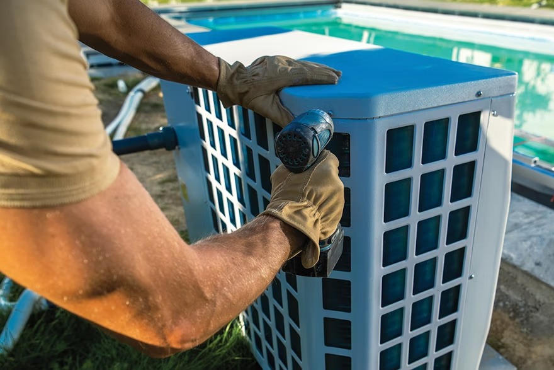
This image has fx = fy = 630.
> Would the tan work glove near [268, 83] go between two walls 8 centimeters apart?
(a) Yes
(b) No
(b)
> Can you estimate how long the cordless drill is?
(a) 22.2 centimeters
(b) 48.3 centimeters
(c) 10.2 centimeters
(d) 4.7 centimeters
(a)
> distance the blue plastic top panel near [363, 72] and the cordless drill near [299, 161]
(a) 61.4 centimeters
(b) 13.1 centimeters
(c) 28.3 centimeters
(c)
